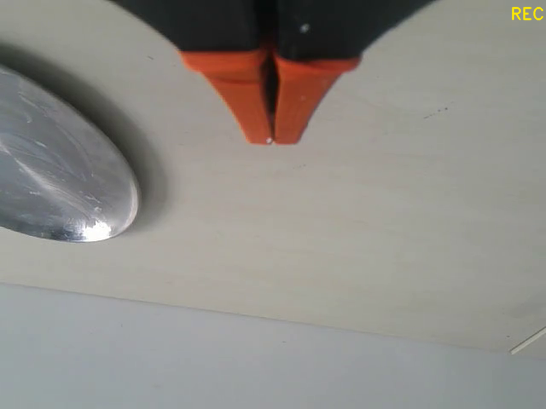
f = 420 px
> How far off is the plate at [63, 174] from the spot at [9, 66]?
12.2 cm
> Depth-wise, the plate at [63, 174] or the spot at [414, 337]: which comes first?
The plate at [63, 174]
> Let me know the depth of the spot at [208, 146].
36.6 cm
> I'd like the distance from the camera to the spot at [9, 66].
32.6 cm
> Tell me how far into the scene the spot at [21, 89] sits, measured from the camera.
34.0 cm
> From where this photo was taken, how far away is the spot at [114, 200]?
44.3 cm
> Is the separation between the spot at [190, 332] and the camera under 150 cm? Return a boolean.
True
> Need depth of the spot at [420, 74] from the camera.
28.6 cm
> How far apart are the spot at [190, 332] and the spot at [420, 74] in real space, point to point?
49.7 cm
